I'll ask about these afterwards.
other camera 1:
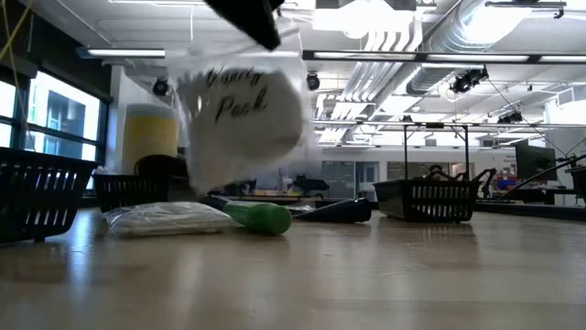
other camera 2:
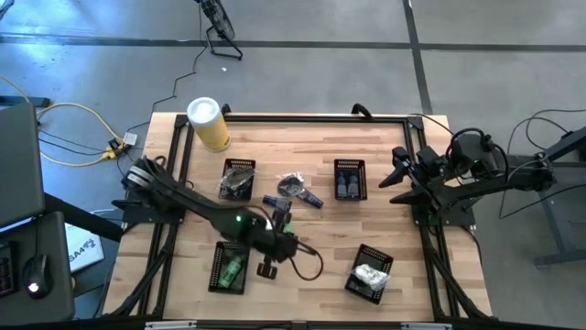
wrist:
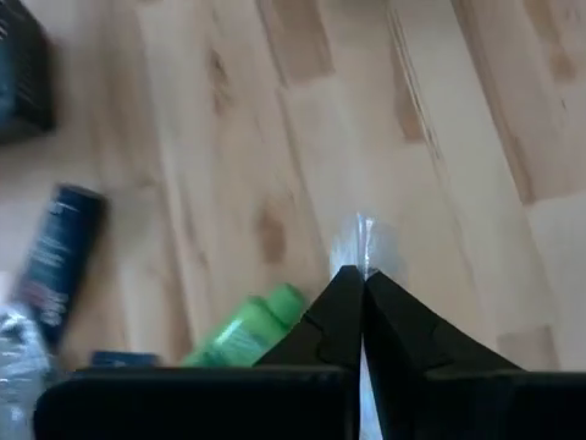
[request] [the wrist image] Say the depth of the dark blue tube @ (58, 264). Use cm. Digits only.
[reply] 25.3
